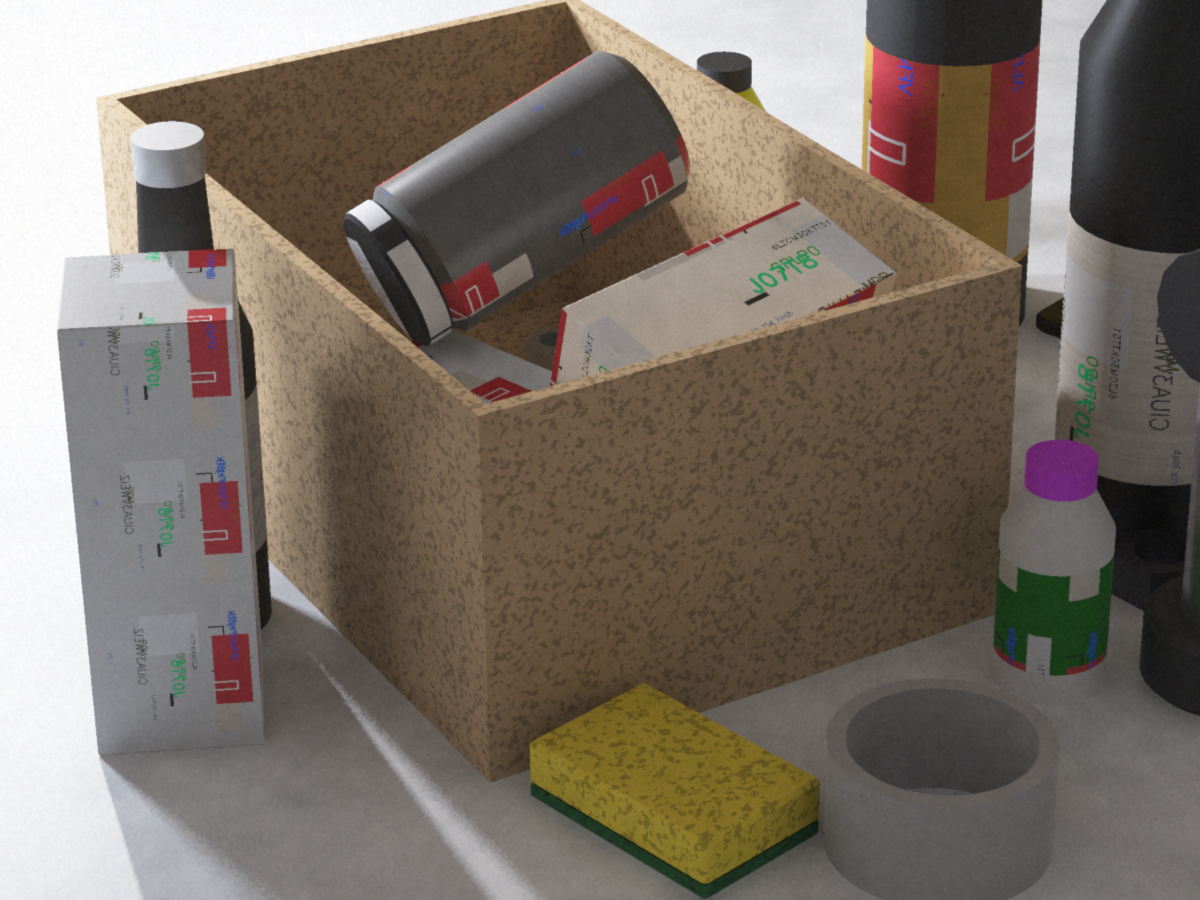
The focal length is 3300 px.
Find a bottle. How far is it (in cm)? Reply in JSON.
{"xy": [1054, 579], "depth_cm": 137.0}
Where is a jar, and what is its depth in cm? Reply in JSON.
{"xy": [519, 197], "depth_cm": 145.1}
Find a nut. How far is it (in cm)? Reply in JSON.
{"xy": [1147, 563], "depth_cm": 146.3}
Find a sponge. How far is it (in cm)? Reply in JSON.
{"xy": [675, 789], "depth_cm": 130.0}
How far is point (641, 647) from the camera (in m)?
1.365
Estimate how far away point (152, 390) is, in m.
1.295
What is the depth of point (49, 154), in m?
1.933
